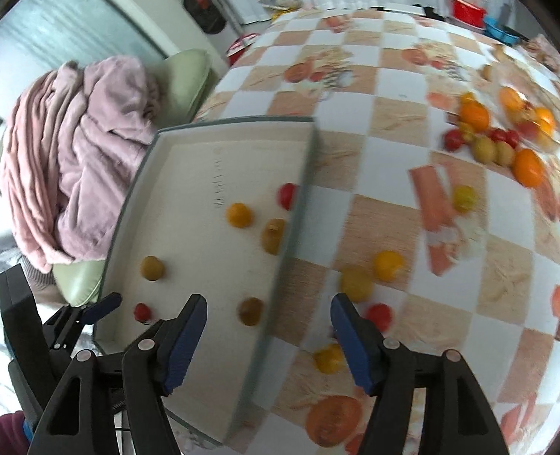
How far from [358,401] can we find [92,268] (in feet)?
2.246

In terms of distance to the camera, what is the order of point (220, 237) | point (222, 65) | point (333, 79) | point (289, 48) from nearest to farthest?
point (220, 237)
point (333, 79)
point (289, 48)
point (222, 65)

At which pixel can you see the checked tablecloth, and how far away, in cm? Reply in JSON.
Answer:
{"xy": [387, 110], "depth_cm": 20.3}

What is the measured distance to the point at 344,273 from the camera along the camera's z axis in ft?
0.515

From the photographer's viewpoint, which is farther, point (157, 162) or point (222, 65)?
point (222, 65)

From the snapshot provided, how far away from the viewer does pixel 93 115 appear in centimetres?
38.8

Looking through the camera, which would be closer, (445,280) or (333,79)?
(445,280)

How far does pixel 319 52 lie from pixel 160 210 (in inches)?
12.52

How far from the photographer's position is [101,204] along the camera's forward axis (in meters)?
0.436

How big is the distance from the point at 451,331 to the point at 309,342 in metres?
0.112

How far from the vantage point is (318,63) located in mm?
264

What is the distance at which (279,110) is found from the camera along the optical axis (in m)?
0.252

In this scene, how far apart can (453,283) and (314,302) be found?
0.111 m

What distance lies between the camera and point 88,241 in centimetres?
42.9

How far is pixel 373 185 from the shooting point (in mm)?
183

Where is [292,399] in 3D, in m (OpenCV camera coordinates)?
(0.012, 0.135, 0.146)

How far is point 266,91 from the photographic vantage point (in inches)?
10.72

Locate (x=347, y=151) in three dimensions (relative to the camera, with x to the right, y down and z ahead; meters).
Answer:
(0.064, -0.071, 0.202)

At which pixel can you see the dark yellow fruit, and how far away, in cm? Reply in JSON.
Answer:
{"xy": [251, 311], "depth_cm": 16.6}
